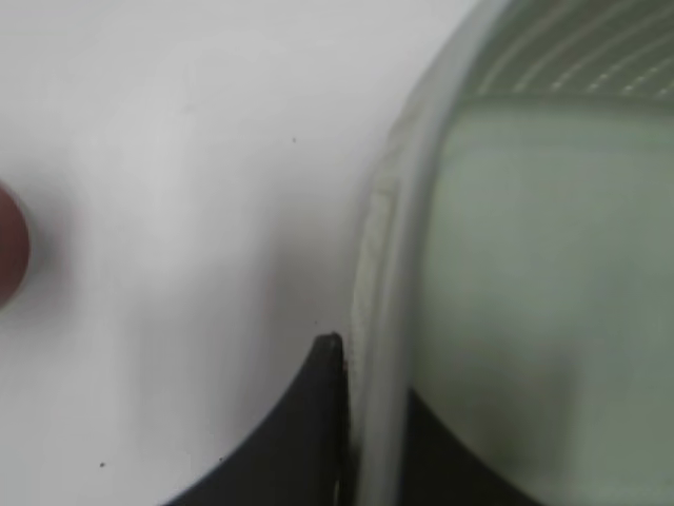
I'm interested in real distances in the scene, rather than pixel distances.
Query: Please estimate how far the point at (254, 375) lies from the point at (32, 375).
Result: 8.4 centimetres
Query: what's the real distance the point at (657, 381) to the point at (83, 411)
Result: 22.9 centimetres
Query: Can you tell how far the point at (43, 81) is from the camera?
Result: 19.5 centimetres
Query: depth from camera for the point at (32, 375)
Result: 20.1 centimetres
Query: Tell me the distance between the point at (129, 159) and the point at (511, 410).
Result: 17.8 centimetres
